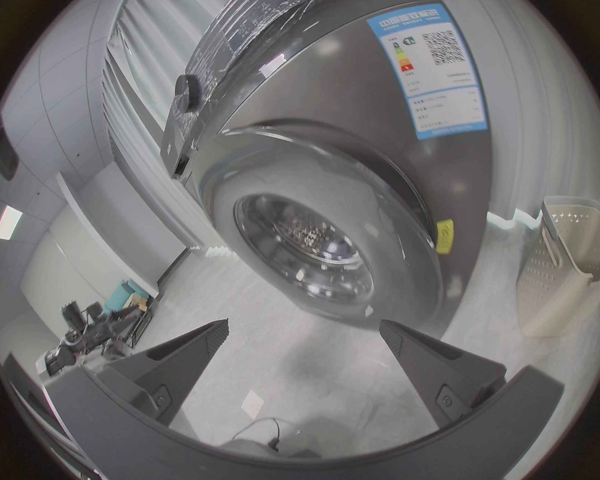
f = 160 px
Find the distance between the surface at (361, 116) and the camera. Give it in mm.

119

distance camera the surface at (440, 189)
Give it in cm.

12.6

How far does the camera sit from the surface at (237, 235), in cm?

36.6

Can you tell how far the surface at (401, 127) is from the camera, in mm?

109

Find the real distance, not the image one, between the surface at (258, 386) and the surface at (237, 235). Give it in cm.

68.9

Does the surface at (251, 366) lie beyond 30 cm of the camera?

yes

